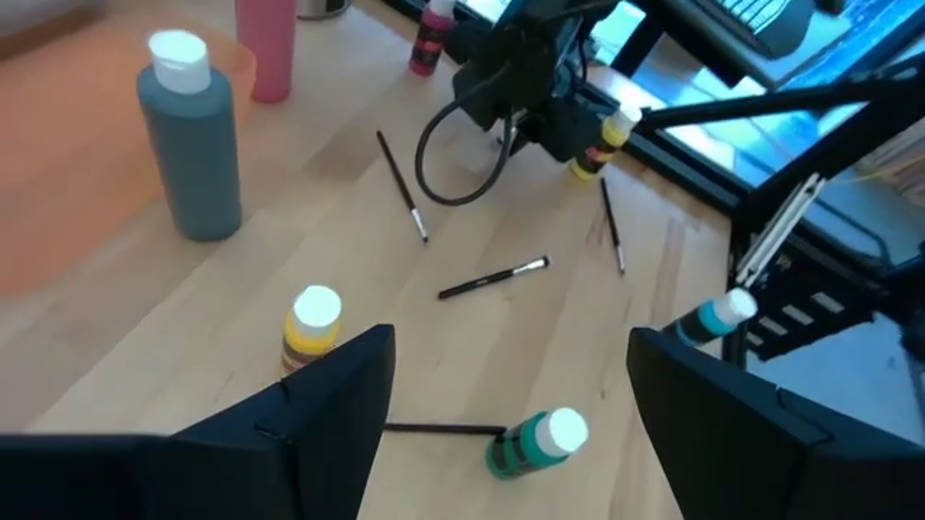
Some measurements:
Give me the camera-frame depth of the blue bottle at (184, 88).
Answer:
26.0 centimetres.
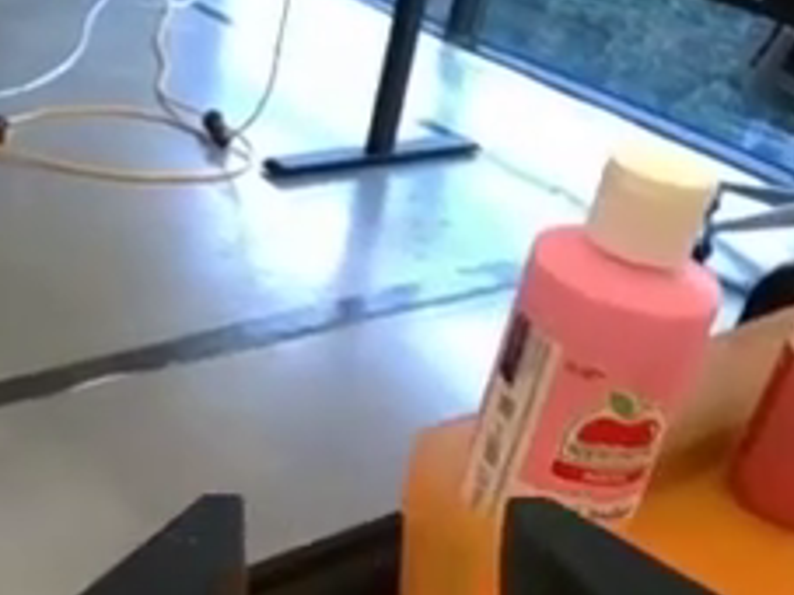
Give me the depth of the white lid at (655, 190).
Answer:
27.2 centimetres.
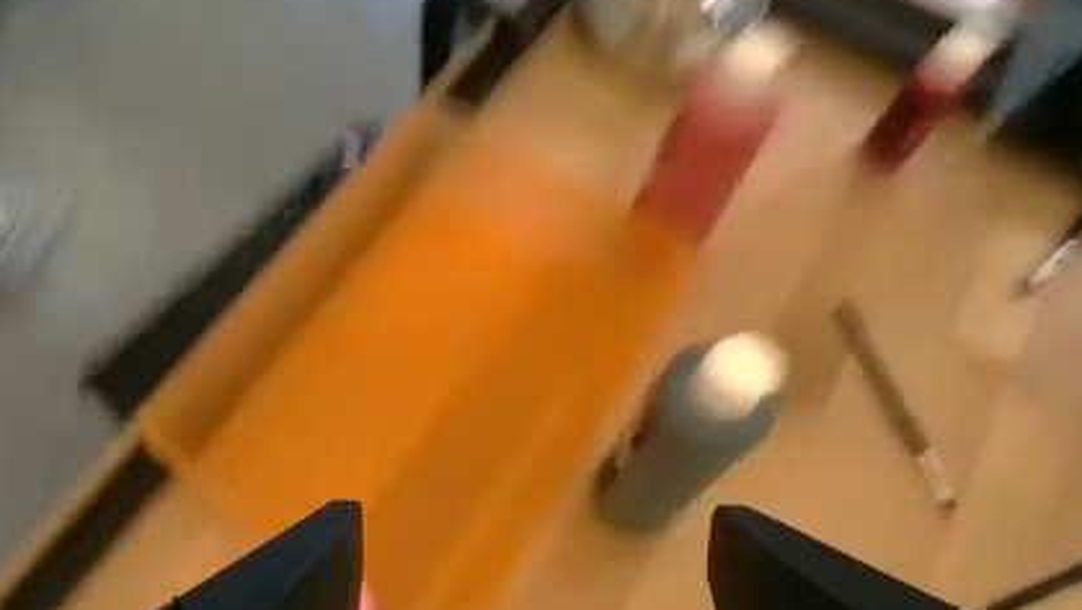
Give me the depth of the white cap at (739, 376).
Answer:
31.6 centimetres.
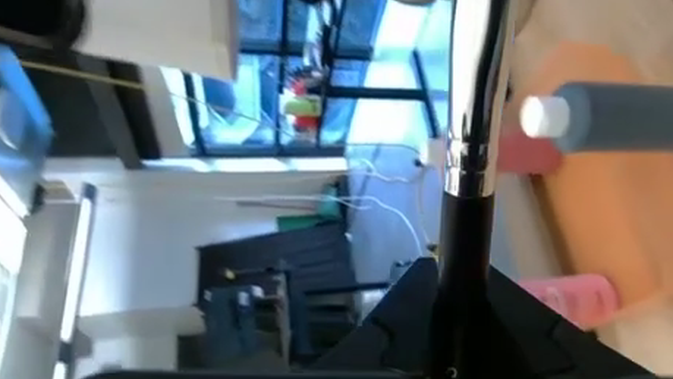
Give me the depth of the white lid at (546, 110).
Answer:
31.3 centimetres.
